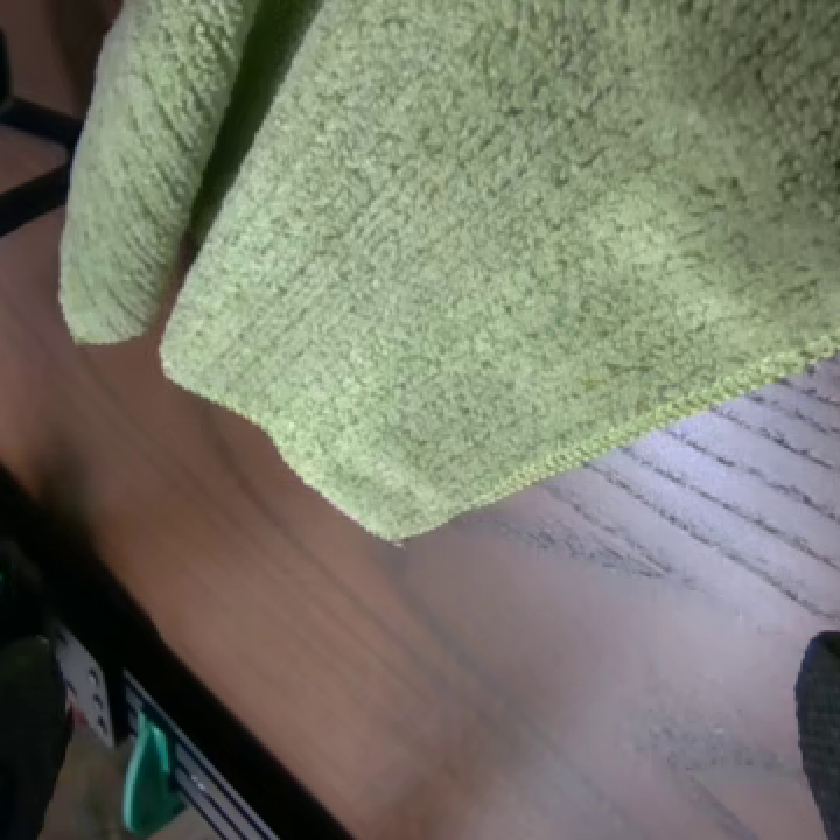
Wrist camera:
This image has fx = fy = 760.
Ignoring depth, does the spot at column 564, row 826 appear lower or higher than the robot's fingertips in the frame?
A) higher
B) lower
B) lower

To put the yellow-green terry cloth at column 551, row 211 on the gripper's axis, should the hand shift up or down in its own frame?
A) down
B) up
B) up

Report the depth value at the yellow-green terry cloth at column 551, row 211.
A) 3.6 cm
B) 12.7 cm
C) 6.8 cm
B) 12.7 cm

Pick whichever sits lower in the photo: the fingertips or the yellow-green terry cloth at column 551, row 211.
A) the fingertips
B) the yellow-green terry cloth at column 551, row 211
A) the fingertips

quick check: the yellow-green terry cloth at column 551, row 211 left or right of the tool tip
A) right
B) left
A) right

